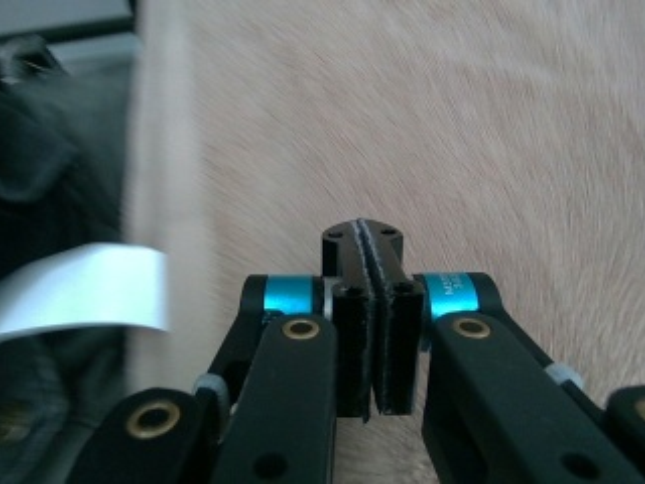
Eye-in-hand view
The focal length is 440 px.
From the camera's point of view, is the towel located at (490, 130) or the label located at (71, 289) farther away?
the towel
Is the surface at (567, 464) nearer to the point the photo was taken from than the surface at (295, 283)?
yes
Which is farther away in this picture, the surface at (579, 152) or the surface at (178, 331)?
the surface at (579, 152)
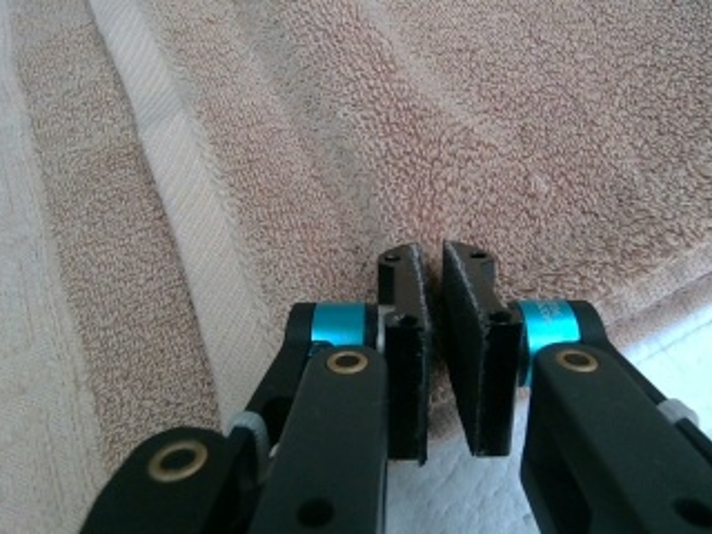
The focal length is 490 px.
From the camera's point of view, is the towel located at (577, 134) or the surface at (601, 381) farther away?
the towel located at (577, 134)
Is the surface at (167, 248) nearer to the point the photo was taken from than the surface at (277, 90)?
yes
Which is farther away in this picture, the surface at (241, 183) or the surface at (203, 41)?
the surface at (203, 41)
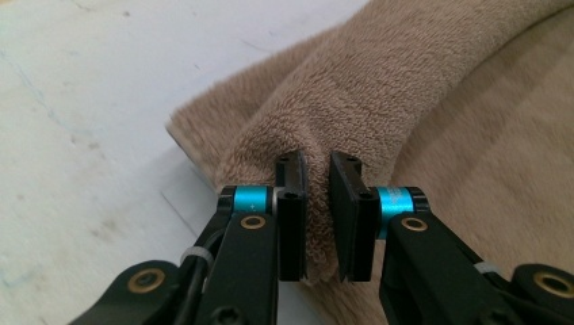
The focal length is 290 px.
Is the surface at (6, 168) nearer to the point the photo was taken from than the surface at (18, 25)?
yes
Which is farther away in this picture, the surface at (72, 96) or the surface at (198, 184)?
the surface at (72, 96)
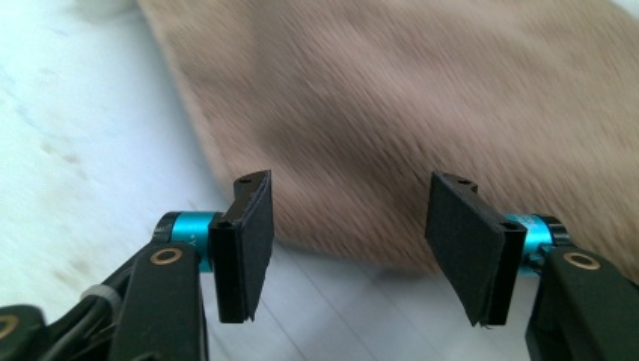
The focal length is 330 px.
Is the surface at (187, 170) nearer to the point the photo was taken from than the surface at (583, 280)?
no
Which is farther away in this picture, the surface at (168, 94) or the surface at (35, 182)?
the surface at (168, 94)
